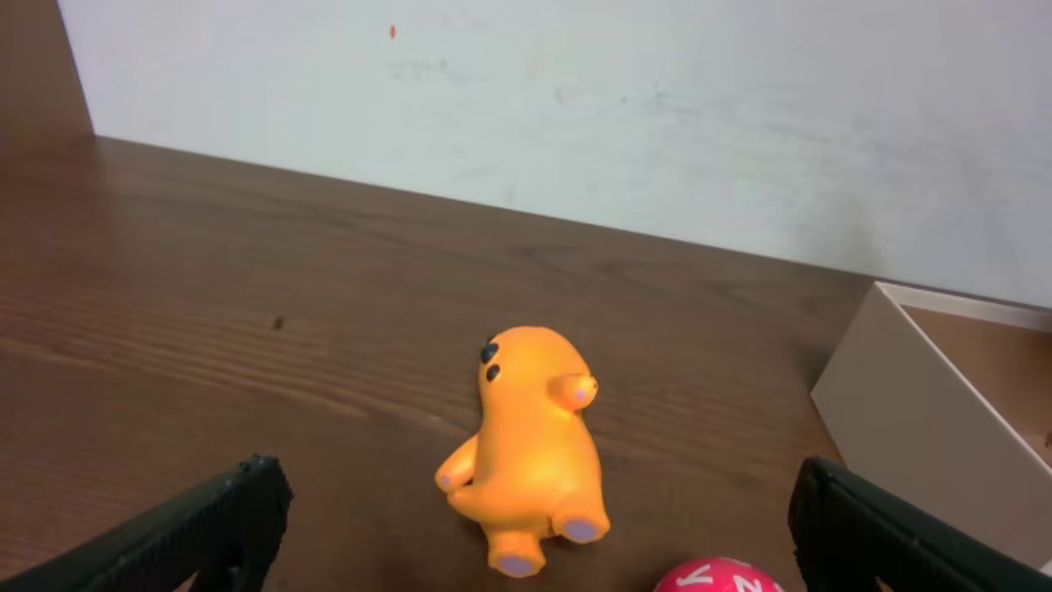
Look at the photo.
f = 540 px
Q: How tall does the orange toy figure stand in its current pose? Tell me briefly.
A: It stands 7.6 centimeters high.
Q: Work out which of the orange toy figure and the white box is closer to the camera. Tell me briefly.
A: It's the orange toy figure.
